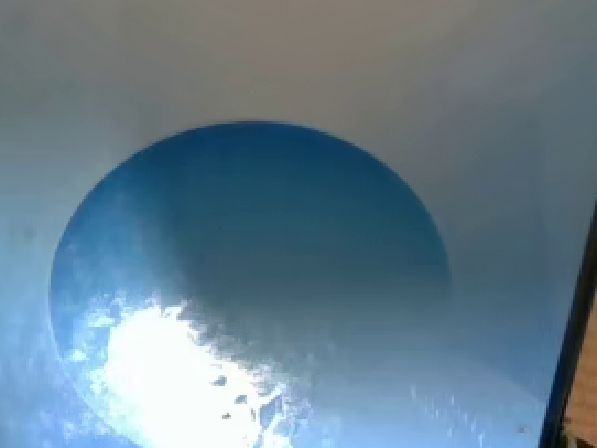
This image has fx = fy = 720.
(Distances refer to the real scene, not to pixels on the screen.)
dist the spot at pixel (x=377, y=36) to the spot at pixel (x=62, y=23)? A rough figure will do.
3 centimetres
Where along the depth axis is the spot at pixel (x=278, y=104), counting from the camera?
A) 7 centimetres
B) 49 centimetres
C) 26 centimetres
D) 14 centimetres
A) 7 centimetres
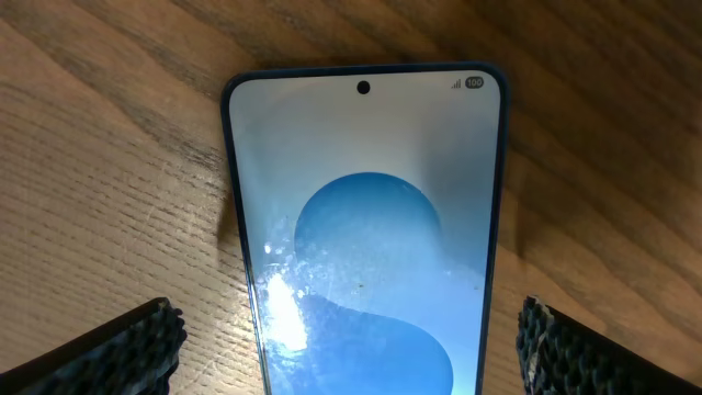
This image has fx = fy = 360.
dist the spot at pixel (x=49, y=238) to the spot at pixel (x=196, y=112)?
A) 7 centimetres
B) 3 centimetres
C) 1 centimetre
A) 7 centimetres
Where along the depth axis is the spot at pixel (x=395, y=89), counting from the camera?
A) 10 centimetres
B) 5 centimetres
A) 10 centimetres
